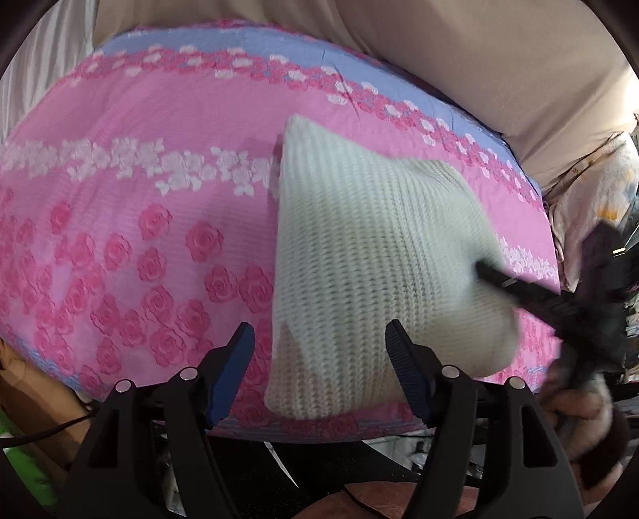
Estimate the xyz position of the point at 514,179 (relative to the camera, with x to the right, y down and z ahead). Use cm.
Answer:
(55.0, -23.0, 49.9)

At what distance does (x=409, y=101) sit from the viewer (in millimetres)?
435

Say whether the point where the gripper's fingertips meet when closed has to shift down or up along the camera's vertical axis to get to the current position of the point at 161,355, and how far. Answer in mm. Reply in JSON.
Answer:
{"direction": "down", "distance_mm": 41}

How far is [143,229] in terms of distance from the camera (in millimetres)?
186

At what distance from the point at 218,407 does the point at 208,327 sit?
13.0 cm

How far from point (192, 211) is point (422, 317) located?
0.706ft

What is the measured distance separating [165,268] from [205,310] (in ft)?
0.166

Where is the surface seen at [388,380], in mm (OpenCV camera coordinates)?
(47, 79, 147)

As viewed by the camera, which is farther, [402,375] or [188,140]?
[188,140]

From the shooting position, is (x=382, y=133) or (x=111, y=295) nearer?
(x=111, y=295)

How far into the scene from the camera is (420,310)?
0.523ft

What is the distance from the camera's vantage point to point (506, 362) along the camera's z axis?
173 mm

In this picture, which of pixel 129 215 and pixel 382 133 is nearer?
pixel 129 215

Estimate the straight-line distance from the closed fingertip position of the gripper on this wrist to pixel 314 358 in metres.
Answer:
0.030

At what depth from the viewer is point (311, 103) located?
31.6cm

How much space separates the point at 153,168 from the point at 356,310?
240 millimetres

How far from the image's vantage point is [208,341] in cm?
17.9

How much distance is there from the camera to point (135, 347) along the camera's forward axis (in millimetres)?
155

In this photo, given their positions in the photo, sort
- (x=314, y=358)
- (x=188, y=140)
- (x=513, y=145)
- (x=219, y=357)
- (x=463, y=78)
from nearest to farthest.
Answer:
1. (x=219, y=357)
2. (x=314, y=358)
3. (x=188, y=140)
4. (x=463, y=78)
5. (x=513, y=145)

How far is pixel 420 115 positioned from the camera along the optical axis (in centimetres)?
42.3

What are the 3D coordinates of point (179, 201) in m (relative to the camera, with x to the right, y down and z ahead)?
(-0.132, -0.058, 0.207)

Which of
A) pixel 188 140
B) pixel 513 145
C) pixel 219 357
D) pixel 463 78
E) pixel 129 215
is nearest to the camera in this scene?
pixel 219 357

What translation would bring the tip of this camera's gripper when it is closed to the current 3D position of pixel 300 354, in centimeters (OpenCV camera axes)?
(-1.0, 2.4, 1.8)

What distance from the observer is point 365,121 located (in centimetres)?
33.9

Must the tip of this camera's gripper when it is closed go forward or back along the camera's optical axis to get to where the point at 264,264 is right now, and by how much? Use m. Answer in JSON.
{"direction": "forward", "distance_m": 0.087}

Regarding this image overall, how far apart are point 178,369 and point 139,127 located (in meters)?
0.279

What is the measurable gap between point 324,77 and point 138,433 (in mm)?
508
